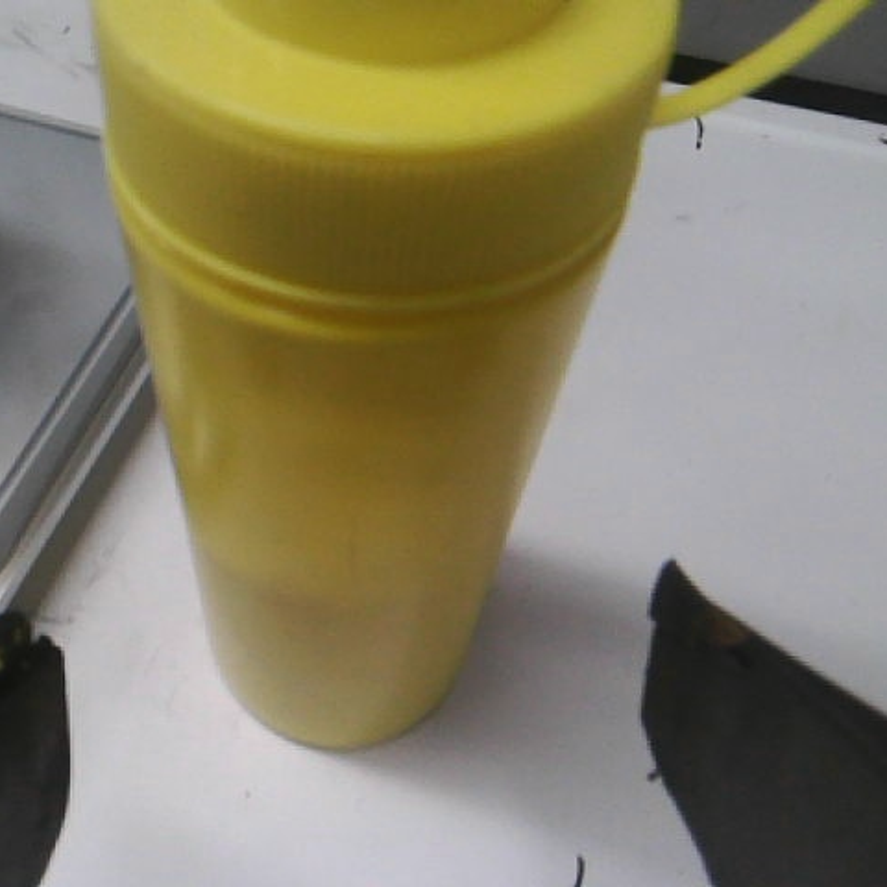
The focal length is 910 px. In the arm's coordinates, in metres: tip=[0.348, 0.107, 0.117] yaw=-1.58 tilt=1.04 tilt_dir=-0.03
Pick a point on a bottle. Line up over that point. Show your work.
Bottle: pixel (370, 193)
Going straight down, the gripper lands at: (347, 872)
Error right in the picture ≈ 0.002 m
Error up in the picture ≈ 0.022 m
Picture right, in the arm's axes = (cos(yaw), sin(yaw)) = (cos(-1.58), sin(-1.58)) = (-0.009, -1.000)
Picture up, in the arm's axes = (-sin(yaw), cos(yaw)) = (1.000, -0.009)
Move = error right × picture right + error up × picture up = 0.002 × (-0.009, -1.000) + 0.022 × (1.000, -0.009) = (0.022, -0.002) m
Target = tip + move = (0.348, 0.107) + (0.022, -0.002) = (0.370, 0.105) m
Distance to move = √(0.022² + (-0.002)²) = 0.022 m
Lined up already (within 0.02 m)? 0.022 ≥ 0.02, so no
